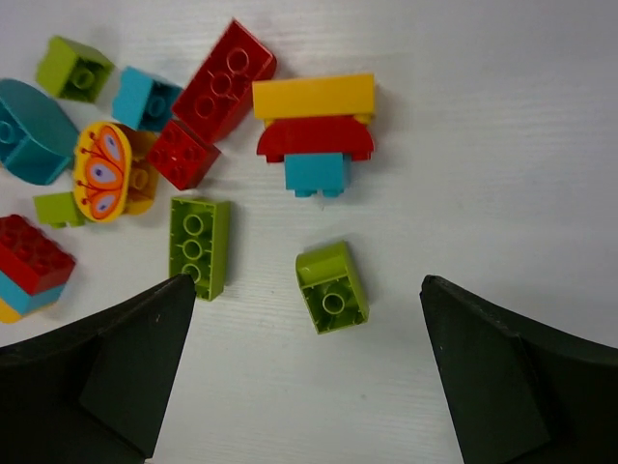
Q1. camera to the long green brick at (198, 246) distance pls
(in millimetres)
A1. 235 millimetres

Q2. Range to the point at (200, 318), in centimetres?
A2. 27.1 centimetres

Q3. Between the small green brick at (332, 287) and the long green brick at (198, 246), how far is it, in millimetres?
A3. 86 millimetres

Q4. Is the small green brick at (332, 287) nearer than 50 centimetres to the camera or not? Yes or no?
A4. yes

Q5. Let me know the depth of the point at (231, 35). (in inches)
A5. 8.1 inches

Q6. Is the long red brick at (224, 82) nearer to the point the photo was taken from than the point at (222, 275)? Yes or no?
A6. yes

